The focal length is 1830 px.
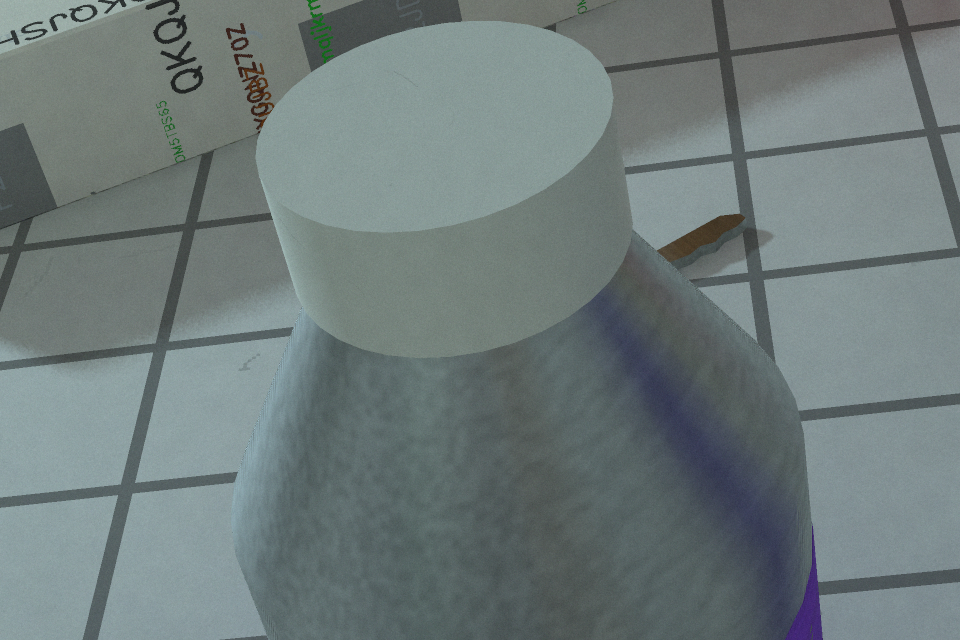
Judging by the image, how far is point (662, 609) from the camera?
0.155m

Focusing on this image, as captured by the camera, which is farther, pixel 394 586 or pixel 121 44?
pixel 121 44

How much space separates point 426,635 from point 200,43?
0.244 meters

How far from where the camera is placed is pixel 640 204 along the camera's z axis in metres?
0.354

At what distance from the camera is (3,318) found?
0.362 meters

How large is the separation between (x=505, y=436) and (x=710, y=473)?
0.065ft

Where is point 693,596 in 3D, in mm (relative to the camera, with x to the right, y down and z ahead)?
(18, 24, 156)

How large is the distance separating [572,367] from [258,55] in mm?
247

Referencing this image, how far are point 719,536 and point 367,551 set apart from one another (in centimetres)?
3.0

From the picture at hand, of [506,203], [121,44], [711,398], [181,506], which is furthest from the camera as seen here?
[121,44]

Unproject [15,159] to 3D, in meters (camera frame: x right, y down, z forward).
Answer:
(-0.096, -0.033, 0.378)

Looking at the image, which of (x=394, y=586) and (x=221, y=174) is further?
(x=221, y=174)

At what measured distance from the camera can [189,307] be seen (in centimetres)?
35.4

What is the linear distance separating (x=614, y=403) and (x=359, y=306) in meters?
0.023

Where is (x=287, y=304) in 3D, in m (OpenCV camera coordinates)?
(-0.037, -0.003, 0.349)

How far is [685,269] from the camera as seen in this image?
33.6cm

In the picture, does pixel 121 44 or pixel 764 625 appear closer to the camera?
pixel 764 625

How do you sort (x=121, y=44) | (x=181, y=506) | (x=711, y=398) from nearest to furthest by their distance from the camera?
(x=711, y=398) < (x=181, y=506) < (x=121, y=44)

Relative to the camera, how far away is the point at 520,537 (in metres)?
0.152

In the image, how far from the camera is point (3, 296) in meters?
0.368

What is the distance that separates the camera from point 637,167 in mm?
363

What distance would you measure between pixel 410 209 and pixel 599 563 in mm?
35

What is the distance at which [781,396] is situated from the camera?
172 millimetres
